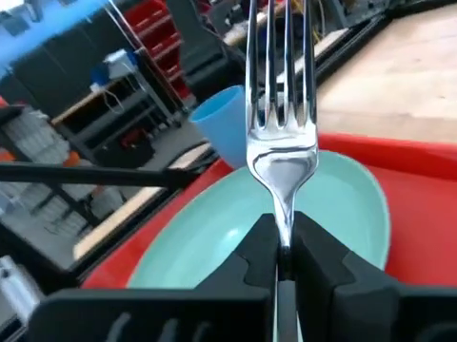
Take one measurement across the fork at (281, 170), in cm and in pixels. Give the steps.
Actual size ≈ 2.1 cm
Opposite edges: (251, 171), (314, 169)
Apparent size = √((314 − 251)² + (171 − 169)²) = 63 px
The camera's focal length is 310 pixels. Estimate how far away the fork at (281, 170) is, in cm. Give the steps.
Depth = focal length × actual size / apparent size = 310 × 2.1 / 63 = 10.3 cm
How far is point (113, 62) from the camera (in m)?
3.281
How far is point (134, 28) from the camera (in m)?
3.485
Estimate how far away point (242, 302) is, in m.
0.036
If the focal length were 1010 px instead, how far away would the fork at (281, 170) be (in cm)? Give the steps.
Depth = focal length × actual size / apparent size = 1010 × 2.1 / 63 = 33.7 cm
